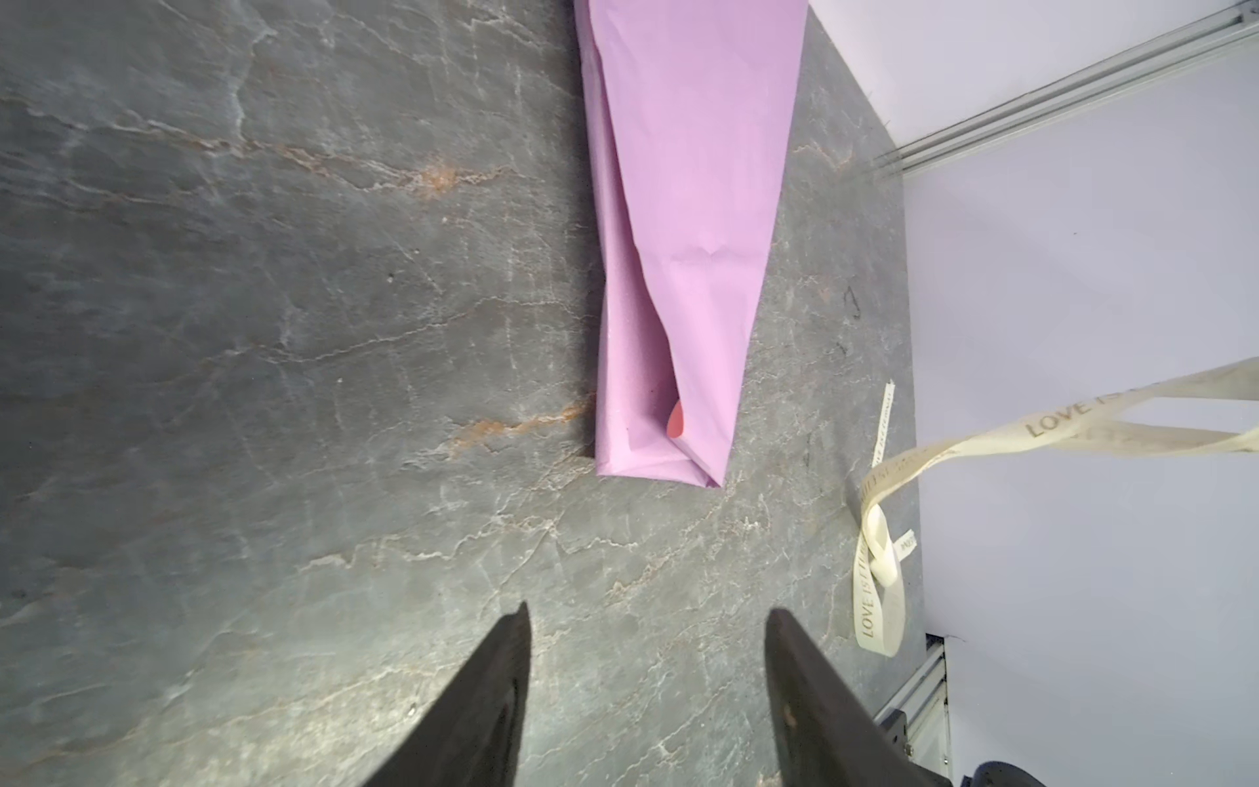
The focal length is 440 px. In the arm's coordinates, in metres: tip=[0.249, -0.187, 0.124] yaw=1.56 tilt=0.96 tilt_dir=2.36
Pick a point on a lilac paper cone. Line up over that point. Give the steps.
Lilac paper cone: pixel (687, 225)
Going straight down, the gripper lands at: (634, 642)
Gap right in the image ≈ 0.114 m
Gap up in the image ≈ 0.160 m
Image right, in the arm's axes = (cos(yaw), sin(yaw)) = (cos(1.56), sin(1.56)) = (0.011, 1.000)
Image up, in the arm's axes = (-sin(yaw), cos(yaw)) = (-1.000, 0.011)
Move = gap right · image right + gap up · image up = 0.114 · (0.011, 1.000) + 0.160 · (-1.000, 0.011) = (-0.159, 0.116) m
New position = tip + move = (0.249, -0.187) + (-0.159, 0.116) = (0.090, -0.071) m
Length of the move = √((-0.159)² + 0.116²) = 0.197 m
Lined up to begin with (within 0.02 m)? 0.197 ≥ 0.02, so no
